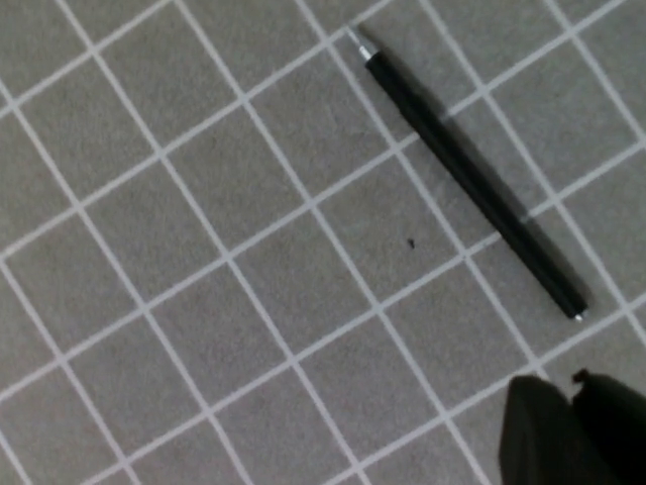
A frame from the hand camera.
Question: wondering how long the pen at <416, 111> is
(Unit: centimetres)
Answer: 15.1 centimetres

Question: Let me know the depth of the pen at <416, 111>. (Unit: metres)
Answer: 0.251 metres

